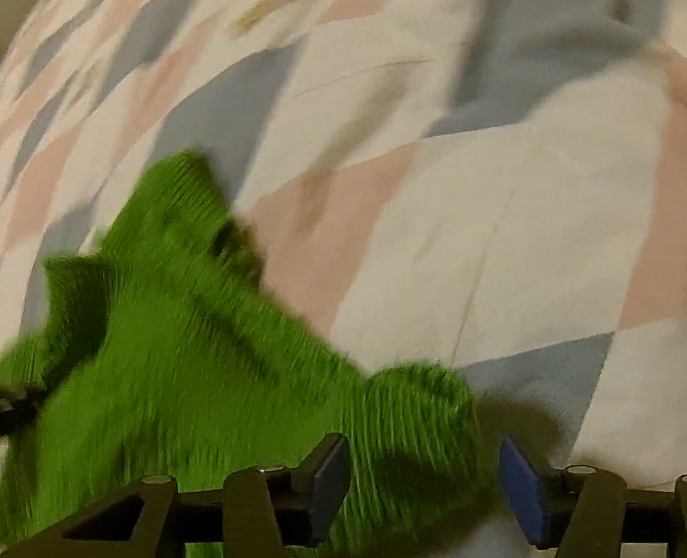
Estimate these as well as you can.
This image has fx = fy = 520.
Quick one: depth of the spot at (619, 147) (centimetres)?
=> 19.4 centimetres
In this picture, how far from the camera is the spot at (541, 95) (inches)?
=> 9.0 inches
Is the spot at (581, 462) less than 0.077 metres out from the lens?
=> no
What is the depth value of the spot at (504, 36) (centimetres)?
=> 24.6 centimetres
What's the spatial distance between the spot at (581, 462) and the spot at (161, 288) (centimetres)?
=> 23.6 centimetres
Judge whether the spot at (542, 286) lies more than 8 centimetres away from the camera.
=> yes
